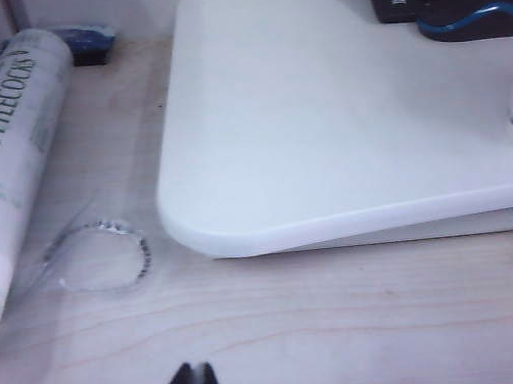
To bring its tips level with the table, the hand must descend 13.2 centimeters.
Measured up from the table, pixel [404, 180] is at 5.7 centimeters.
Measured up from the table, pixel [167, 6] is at 3.9 centimeters.
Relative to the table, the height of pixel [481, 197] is 5.2 centimeters.
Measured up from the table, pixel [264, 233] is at 5.5 centimeters.
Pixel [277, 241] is 5.0 centimeters above the table.
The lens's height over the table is 21.9 centimeters.
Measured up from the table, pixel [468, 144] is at 5.7 centimeters.
